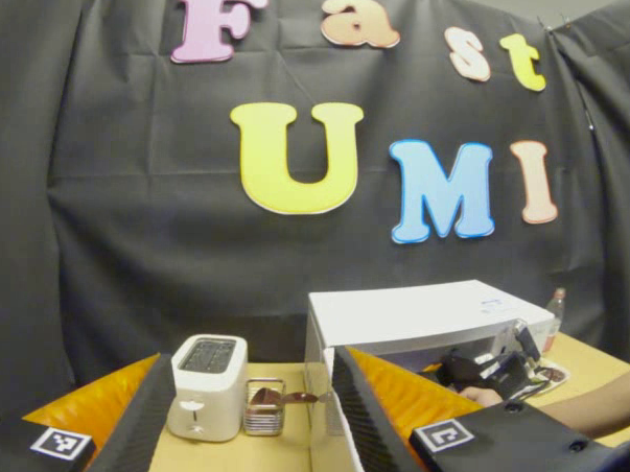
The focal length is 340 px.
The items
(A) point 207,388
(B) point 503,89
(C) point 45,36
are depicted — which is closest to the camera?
(A) point 207,388

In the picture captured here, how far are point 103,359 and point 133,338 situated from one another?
0.14 m

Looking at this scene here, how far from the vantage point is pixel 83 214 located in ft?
2.34

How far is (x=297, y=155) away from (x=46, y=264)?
0.75 m

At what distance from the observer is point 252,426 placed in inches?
21.18

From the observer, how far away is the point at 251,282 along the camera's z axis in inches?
32.45

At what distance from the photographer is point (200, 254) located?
79.3cm

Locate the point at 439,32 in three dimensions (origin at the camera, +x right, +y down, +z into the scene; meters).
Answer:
(0.496, -0.784, 0.927)

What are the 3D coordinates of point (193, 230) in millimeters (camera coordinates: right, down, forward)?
(-297, -13, 783)

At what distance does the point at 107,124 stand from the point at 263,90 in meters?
0.45

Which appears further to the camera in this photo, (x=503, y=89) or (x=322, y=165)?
(x=503, y=89)

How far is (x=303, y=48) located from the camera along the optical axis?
2.788ft

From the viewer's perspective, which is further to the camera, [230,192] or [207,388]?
[230,192]

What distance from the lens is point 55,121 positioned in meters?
0.66

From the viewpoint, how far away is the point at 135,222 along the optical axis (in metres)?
0.75

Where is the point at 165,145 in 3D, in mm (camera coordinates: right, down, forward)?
(-377, -262, 761)

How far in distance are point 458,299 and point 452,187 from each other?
0.44 meters

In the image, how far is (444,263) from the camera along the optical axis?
954 mm

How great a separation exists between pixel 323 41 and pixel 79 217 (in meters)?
0.92

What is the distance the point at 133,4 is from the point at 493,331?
1375 mm

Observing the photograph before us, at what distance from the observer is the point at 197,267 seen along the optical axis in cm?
79.3

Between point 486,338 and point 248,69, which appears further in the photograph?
point 248,69

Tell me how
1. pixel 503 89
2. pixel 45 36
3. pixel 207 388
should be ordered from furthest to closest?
pixel 503 89
pixel 45 36
pixel 207 388
